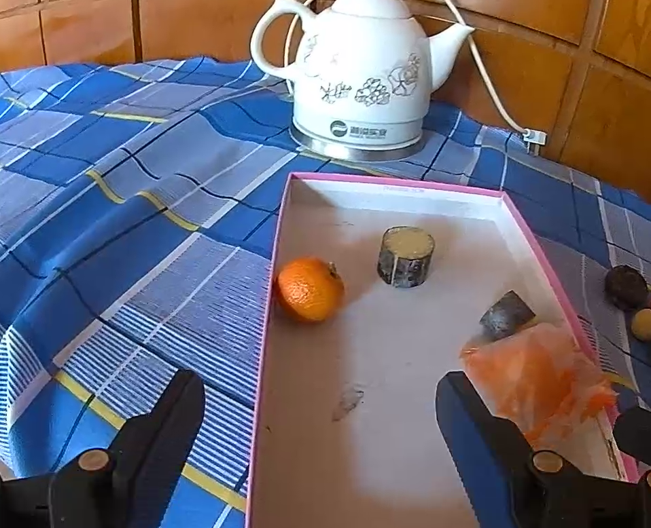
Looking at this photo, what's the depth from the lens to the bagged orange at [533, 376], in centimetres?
17.5
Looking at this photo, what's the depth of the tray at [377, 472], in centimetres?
18.2
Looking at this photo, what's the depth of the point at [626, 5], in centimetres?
34.9
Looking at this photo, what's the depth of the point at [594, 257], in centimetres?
33.9
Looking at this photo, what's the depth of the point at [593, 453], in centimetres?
18.1
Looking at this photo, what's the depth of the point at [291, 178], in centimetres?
32.9
